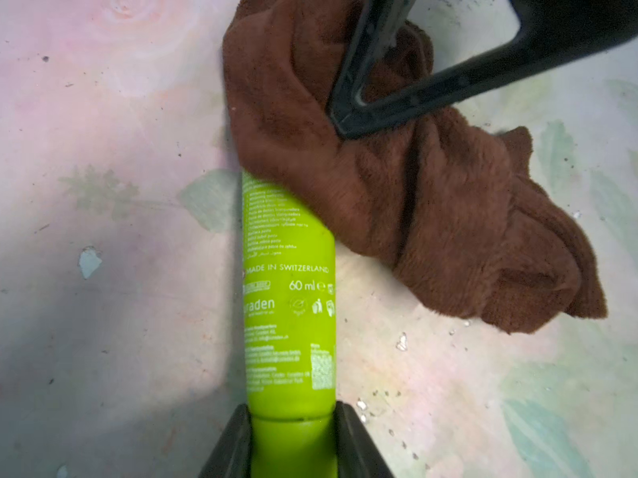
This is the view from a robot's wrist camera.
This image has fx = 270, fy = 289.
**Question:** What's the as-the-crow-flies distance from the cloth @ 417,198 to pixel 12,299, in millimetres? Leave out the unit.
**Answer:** 163

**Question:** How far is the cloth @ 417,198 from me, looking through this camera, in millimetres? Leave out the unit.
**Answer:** 100

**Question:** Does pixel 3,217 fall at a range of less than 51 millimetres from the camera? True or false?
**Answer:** false

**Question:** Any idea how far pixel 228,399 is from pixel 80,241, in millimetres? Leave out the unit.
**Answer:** 89

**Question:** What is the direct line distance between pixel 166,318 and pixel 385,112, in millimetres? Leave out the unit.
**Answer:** 111

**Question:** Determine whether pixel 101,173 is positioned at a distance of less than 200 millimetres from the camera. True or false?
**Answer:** true

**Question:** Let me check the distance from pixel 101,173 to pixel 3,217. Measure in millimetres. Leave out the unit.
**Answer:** 43

